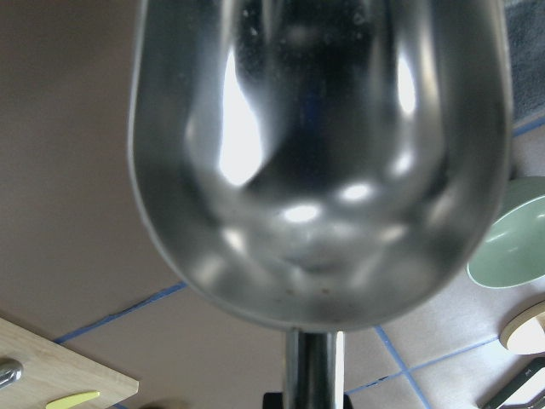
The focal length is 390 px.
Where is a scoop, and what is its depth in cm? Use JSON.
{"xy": [318, 145], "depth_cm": 8.9}
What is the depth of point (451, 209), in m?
0.09
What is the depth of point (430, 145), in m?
0.09
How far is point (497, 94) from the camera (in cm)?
11.3
